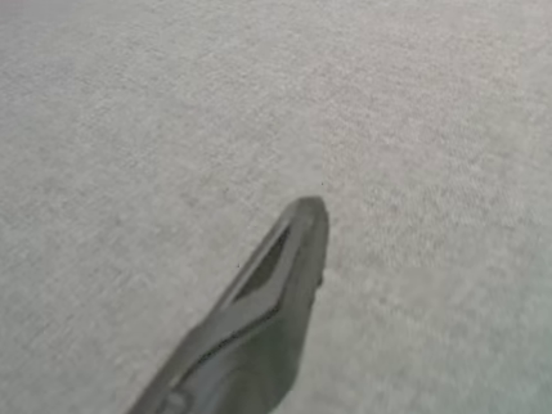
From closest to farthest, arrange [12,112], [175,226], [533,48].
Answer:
[175,226]
[533,48]
[12,112]

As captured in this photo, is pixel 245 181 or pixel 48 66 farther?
pixel 48 66

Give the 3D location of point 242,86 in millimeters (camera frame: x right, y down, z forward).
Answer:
(-11, -40, 217)

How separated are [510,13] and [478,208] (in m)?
0.113

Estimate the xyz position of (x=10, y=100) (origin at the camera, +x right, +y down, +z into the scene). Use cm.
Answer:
(-9.3, -3.9, 25.7)

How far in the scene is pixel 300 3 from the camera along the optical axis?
26.8cm

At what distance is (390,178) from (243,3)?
6.03 inches

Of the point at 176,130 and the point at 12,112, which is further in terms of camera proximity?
the point at 12,112

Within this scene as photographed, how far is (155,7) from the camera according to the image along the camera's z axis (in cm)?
30.2

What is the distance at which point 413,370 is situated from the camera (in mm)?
116

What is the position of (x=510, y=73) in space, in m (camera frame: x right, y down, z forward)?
(0.070, -0.041, 0.182)

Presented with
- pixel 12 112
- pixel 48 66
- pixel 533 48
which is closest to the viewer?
pixel 533 48

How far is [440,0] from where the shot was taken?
24.1cm

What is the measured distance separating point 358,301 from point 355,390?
2.0cm

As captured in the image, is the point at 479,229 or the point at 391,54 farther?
the point at 391,54

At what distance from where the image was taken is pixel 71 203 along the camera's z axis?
7.55 inches

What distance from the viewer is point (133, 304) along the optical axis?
0.153 meters

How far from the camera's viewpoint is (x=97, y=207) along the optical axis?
0.186m

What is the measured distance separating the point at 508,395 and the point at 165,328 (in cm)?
7.3

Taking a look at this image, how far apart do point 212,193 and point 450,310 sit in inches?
3.01

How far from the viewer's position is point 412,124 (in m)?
0.173

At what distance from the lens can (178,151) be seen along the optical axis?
19.6 centimetres

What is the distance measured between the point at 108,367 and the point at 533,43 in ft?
0.503
